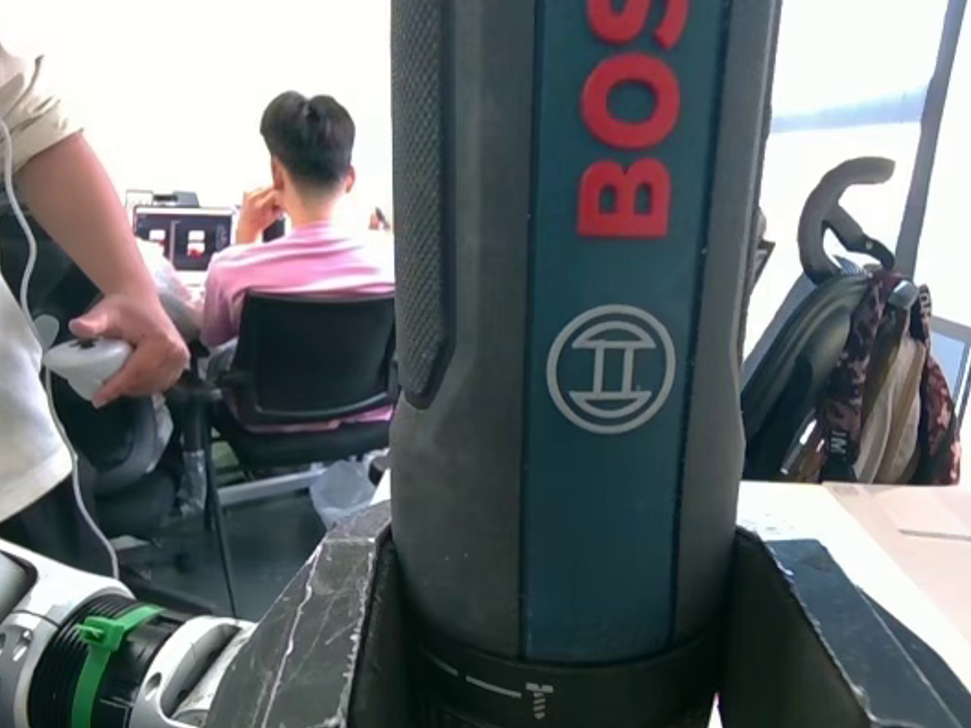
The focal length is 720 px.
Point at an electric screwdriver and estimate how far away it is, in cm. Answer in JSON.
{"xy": [573, 238], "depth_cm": 6.1}
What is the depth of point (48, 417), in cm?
66.5
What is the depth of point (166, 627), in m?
0.253
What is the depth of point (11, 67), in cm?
60.0
